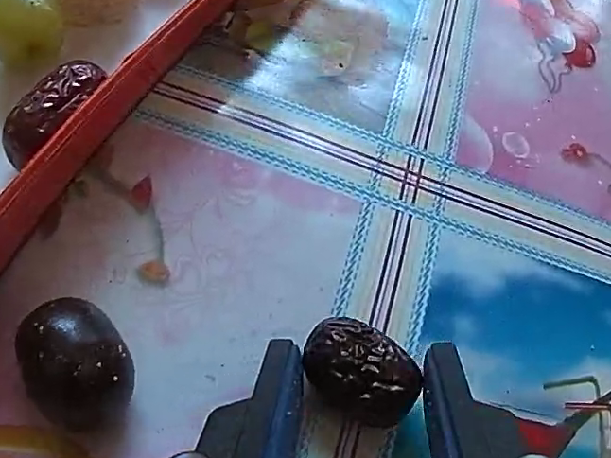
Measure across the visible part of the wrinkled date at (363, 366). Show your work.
True size ≈ 1.8 cm
Edges: (338, 409), (383, 334)
Size in pixels = √((383 − 338)² + (409 − 334)²) = 87 px
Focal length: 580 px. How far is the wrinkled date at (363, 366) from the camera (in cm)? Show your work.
Distance from the camera = focal length × true size / size in pixels = 580 × 1.8 / 87 = 12.0 cm
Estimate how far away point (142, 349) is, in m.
0.115
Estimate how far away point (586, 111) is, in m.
0.191
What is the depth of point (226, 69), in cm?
15.7
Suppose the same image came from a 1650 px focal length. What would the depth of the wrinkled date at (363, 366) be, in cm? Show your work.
Distance from the camera = focal length × true size / size in pixels = 1650 × 1.8 / 87 = 34.1 cm
